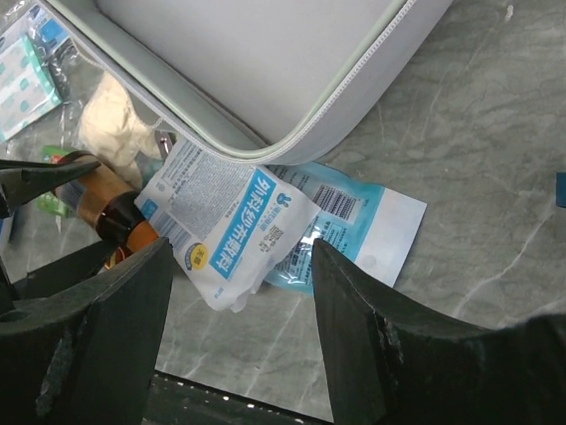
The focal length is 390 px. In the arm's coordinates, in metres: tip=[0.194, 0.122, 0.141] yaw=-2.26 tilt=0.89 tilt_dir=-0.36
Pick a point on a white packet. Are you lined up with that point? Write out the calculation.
White packet: at (231, 219)
Where the gripper would land if lowered straight down: (316, 216)
Error right in the picture ~ -0.052 m
Error up in the picture ~ -0.001 m
Picture right, in the arm's axes = (cos(yaw), sin(yaw)) = (cos(-2.26), sin(-2.26)) = (-0.636, -0.772)
Picture up, in the arm's axes = (-sin(yaw), cos(yaw)) = (0.772, -0.636)
Move = error right * picture right + error up * picture up = -0.052 * (-0.636, -0.772) + (-0.001) * (0.772, -0.636) = (0.032, 0.041) m
Target = tip + move = (0.194, 0.122) + (0.032, 0.041) = (0.226, 0.163) m
Length of the move = sqrt(0.032**2 + 0.041**2) = 0.052 m
Lined up (within 0.02 m)? 0.052 >= 0.02, so no
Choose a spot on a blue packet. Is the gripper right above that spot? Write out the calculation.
Blue packet: at (368, 221)
Where the gripper would land if lowered straight down: (316, 216)
Error right in the picture ~ 0.033 m
Error up in the picture ~ -0.002 m
Picture right, in the arm's axes = (cos(yaw), sin(yaw)) = (cos(-2.26), sin(-2.26)) = (-0.636, -0.772)
Picture up, in the arm's axes = (-sin(yaw), cos(yaw)) = (0.772, -0.636)
Move = error right * picture right + error up * picture up = 0.033 * (-0.636, -0.772) + (-0.002) * (0.772, -0.636) = (-0.023, -0.024) m
Target = tip + move = (0.194, 0.122) + (-0.023, -0.024) = (0.171, 0.098) m
Length of the move = sqrt((-0.023)**2 + (-0.024)**2) = 0.033 m
Lined up (within 0.02 m)? 0.033 >= 0.02, so no
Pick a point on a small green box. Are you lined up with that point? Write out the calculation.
Small green box: at (50, 203)
Where the gripper would land if lowered straight down: (316, 216)
Error right in the picture ~ -0.233 m
Error up in the picture ~ 0.004 m
Picture right, in the arm's axes = (cos(yaw), sin(yaw)) = (cos(-2.26), sin(-2.26)) = (-0.636, -0.772)
Picture up, in the arm's axes = (-sin(yaw), cos(yaw)) = (0.772, -0.636)
Move = error right * picture right + error up * picture up = -0.233 * (-0.636, -0.772) + 0.004 * (0.772, -0.636) = (0.151, 0.177) m
Target = tip + move = (0.194, 0.122) + (0.151, 0.177) = (0.345, 0.299) m
Length of the move = sqrt(0.151**2 + 0.177**2) = 0.233 m
Lined up (within 0.02 m)? 0.233 >= 0.02, so no
